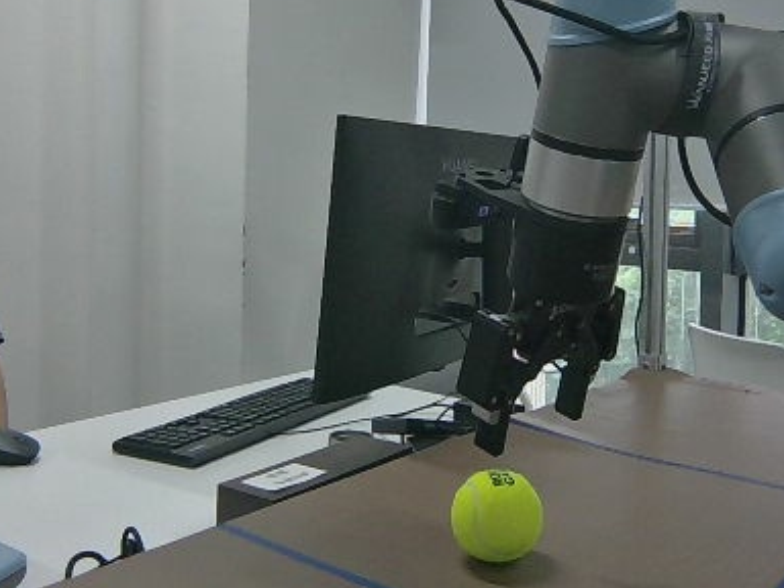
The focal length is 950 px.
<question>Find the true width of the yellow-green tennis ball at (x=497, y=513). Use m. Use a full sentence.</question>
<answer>From the image, the width of the yellow-green tennis ball at (x=497, y=513) is estimated at 0.07 m.</answer>
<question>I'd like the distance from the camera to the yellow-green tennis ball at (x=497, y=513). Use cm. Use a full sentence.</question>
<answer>From the viewpoint of this photo, the yellow-green tennis ball at (x=497, y=513) is 68 cm away.</answer>
